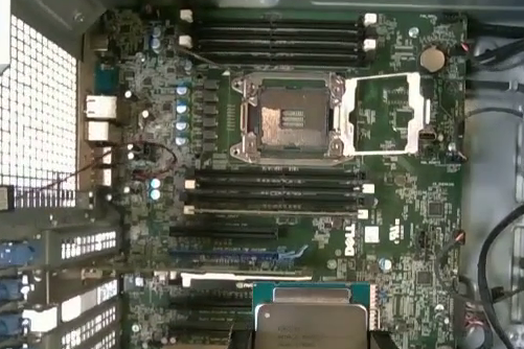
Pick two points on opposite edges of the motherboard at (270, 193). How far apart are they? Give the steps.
True size ≈ 29.2 cm
Edges: (112, 193), (460, 193)
Size in pixels = 460 − 112 = 348 px
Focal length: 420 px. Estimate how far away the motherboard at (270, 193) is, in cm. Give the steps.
Depth = focal length × true size ÷ size in pixels = 420 × 29.2 ÷ 348 = 35.2 cm
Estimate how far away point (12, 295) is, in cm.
23.4
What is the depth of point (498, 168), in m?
0.361
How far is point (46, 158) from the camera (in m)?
0.271
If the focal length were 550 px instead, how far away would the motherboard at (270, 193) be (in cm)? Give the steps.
Depth = focal length × true size ÷ size in pixels = 550 × 29.2 ÷ 348 = 46.1 cm
